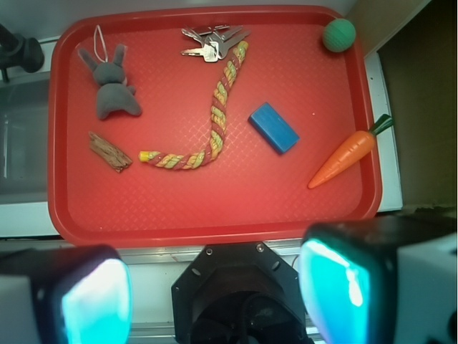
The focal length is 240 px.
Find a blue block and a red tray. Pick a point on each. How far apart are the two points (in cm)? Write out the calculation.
Blue block: pixel (273, 127), depth ≈ 31.1 cm
Red tray: pixel (215, 216), depth ≈ 31.4 cm
Offset across the image ≈ 13.9 cm
Depth offset = 31.4 - 31.1 = 0.3 cm
Total distance = √(offset across the image² + depth offset²) = √(13.9² + 0.3²) = 13.9 cm
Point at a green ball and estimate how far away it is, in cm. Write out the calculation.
Pixel: (338, 34)
Opposite edges: (339, 18), (339, 51)
Size in the image = 51 - 18 = 33 px
Actual size ≈ 4.4 cm
Depth = focal length · actual size / size in the image = 240 · 4.4 / 33 = 32.0 cm
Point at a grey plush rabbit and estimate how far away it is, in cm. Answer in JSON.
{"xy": [114, 89], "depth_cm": 30.7}
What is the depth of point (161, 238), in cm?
29.5
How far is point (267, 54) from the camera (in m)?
0.334
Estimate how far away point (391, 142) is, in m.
0.326
